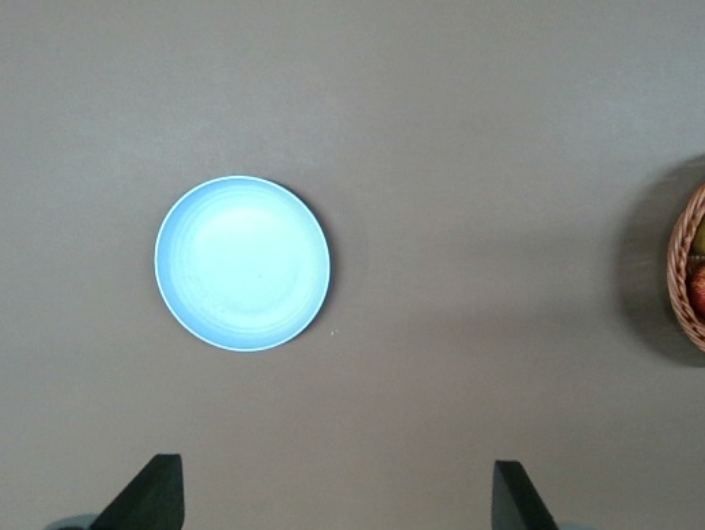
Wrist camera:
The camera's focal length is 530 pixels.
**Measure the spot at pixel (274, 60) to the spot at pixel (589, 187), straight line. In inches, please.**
14.9 inches

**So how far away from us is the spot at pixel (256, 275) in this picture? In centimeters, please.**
61.9 centimeters

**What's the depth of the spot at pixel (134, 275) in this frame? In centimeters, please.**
63.4 centimeters

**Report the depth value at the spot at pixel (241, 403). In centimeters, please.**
64.9 centimeters

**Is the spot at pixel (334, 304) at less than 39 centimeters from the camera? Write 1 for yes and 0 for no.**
0

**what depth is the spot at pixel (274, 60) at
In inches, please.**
23.2 inches

